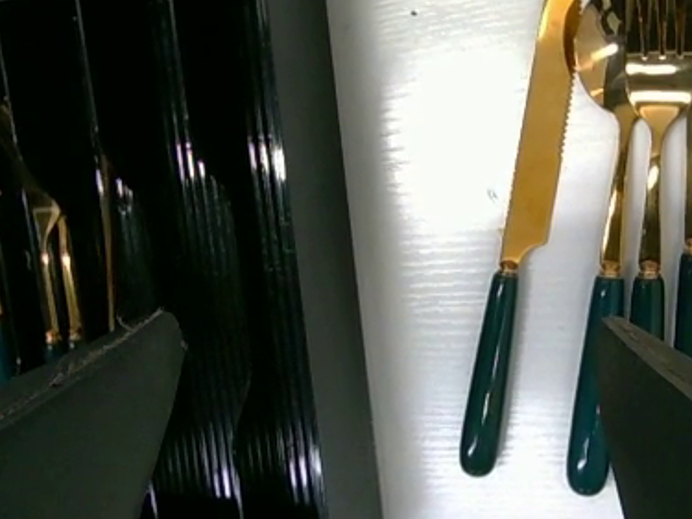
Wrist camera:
(1) Looking at this photo, what's the depth of the loose utensils at (657,60)?
A. 47.8 centimetres
B. 12.0 centimetres
C. 24.0 centimetres
D. 6.0 centimetres
Solution: C
(2) hmm, the loose utensils at (657,60)... left of my hand or right?
A. left
B. right
Solution: B
